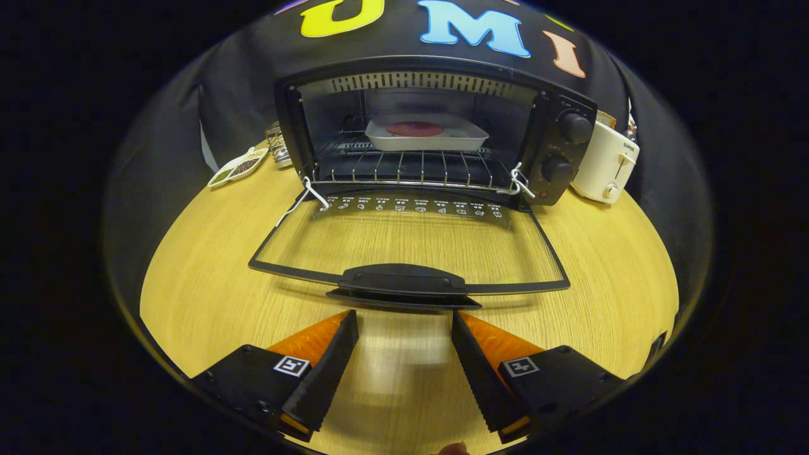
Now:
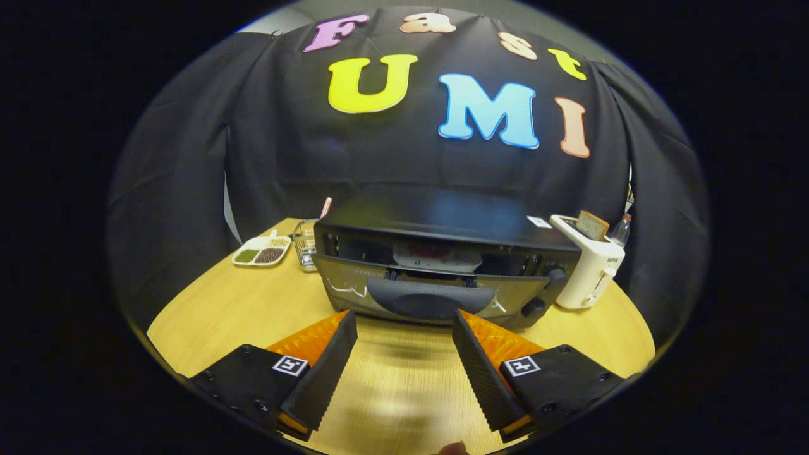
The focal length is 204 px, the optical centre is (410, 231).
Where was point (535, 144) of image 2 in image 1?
[526, 54]
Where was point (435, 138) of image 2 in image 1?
[417, 44]
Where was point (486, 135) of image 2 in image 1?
[473, 42]
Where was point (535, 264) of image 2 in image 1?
[547, 103]
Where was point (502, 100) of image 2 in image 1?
[485, 20]
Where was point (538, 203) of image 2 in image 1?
hidden
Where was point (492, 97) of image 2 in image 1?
[475, 17]
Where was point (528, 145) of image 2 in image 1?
[520, 54]
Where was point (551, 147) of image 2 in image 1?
[546, 61]
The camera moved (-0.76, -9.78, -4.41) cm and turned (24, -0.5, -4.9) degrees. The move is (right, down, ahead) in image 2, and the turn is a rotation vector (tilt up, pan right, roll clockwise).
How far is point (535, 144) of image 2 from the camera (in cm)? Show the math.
Same point in image 1: (526, 54)
Lens distortion: too large to triangulate
Depth by eye ≈ 56.2 cm
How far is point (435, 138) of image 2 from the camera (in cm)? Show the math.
Same point in image 1: (417, 44)
Lens distortion: too large to triangulate
Depth by eye ≈ 59.5 cm
